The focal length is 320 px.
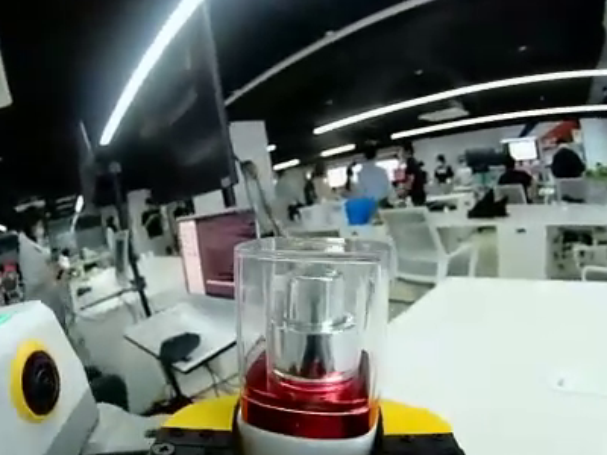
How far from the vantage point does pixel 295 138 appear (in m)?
5.262

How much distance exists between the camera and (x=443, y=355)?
600mm

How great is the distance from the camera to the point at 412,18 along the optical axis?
2492 millimetres

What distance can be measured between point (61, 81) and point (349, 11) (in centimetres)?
268.6

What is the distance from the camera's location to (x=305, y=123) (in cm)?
526.6

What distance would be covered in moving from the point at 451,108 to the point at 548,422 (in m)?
5.243

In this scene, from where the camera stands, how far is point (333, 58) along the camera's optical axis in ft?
10.985

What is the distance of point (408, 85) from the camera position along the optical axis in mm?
4078

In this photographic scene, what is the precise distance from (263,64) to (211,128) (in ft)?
10.699

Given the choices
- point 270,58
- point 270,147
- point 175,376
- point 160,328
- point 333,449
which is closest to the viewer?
point 333,449

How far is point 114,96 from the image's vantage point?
267.8cm

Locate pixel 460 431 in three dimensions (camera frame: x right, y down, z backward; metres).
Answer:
(0.239, 0.303, -0.370)

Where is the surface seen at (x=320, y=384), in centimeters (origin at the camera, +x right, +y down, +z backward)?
(0.4, 3.9, -7.3)

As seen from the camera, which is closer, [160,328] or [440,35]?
[160,328]

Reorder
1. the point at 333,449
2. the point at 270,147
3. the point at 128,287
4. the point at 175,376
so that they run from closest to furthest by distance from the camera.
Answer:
the point at 333,449 < the point at 128,287 < the point at 175,376 < the point at 270,147

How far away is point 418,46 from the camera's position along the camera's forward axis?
3.016m

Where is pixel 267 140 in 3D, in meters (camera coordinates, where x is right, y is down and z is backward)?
(-0.596, -1.479, -5.269)

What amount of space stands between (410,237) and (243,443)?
6.694 feet

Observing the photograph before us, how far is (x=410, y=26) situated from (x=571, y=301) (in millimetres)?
3000

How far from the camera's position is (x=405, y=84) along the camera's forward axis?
4035mm

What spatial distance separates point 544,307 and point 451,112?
479.4cm

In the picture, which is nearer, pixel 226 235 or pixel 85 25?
pixel 226 235
